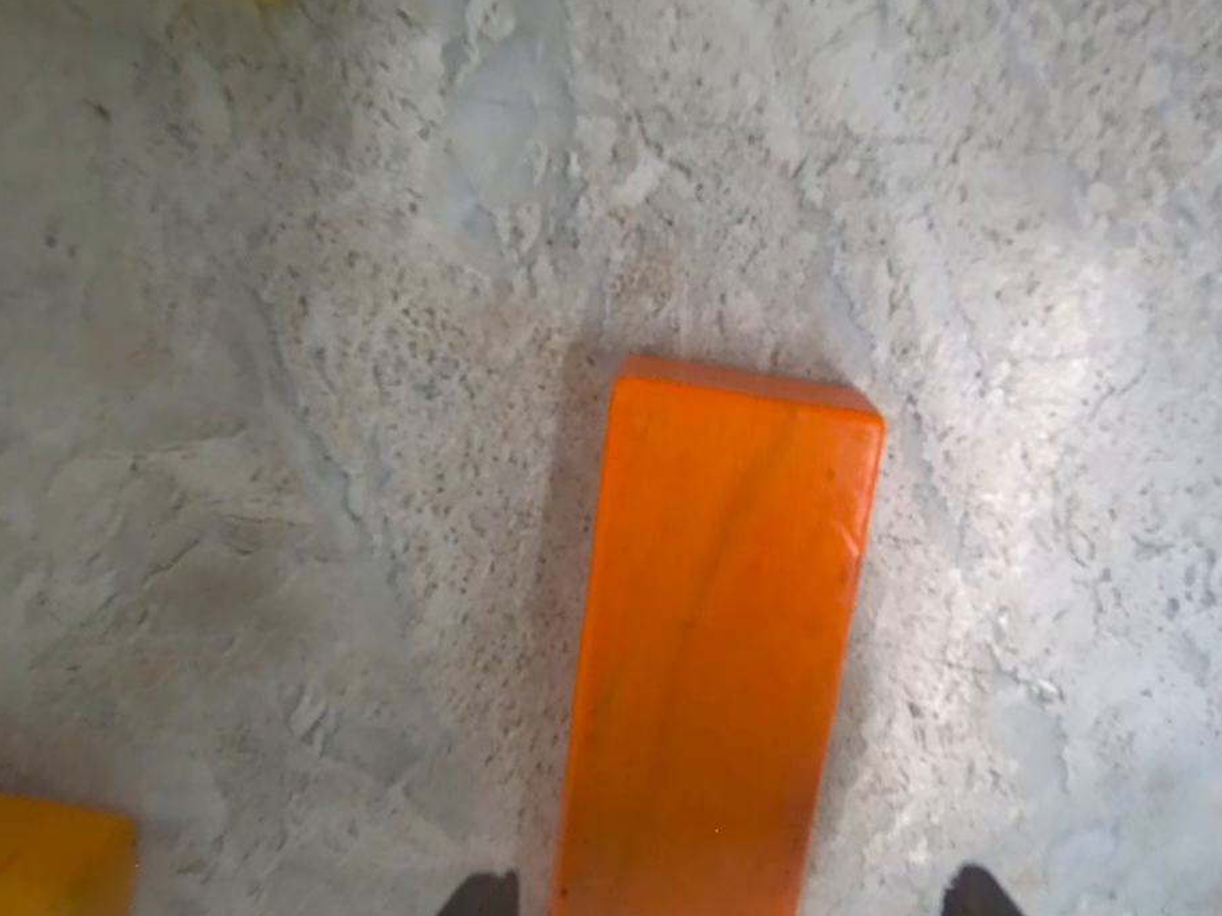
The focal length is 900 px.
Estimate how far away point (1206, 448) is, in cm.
10.8
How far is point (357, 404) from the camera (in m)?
0.100
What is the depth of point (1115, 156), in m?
0.100
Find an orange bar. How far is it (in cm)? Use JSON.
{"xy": [708, 732], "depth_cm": 9.7}
